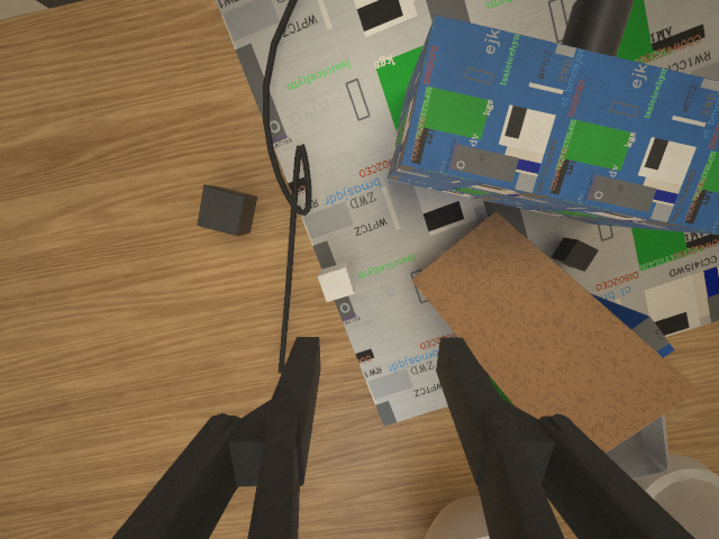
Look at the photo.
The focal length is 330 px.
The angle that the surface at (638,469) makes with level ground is 89°.
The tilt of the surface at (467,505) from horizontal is 60°.
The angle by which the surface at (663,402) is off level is 36°.
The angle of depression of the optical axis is 79°.
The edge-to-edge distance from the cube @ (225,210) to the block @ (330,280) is 6.9 cm.
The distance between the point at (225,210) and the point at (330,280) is 9.7 cm.
